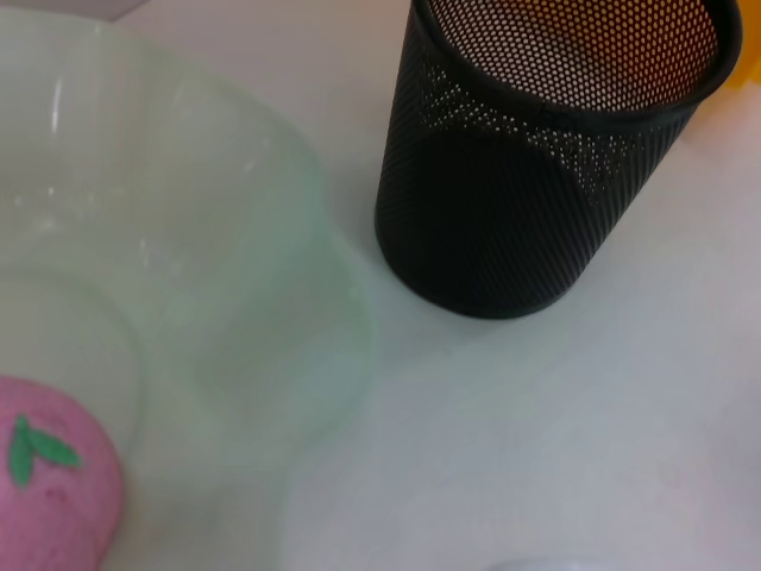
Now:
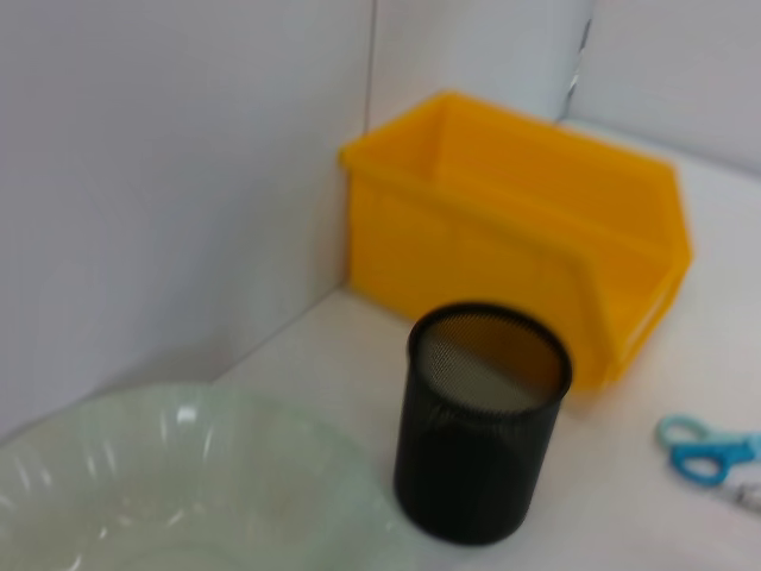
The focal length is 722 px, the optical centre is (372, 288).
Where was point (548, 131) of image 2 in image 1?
out of view
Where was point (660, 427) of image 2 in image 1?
out of view
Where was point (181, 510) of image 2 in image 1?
[23, 216]
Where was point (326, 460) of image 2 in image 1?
[252, 164]
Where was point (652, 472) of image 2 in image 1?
out of view
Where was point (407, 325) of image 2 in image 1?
out of view
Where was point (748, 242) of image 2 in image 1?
out of view
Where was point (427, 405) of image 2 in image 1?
[436, 78]
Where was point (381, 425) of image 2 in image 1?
[367, 115]
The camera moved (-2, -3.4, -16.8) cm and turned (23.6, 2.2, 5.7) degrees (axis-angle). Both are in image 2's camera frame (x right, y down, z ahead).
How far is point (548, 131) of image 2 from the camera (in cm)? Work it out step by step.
Same point in image 1: out of view, so can't triangulate
Depth ≈ 53.6 cm
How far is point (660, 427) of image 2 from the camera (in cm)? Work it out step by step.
Same point in image 1: out of view, so can't triangulate
Depth ≈ 47.1 cm
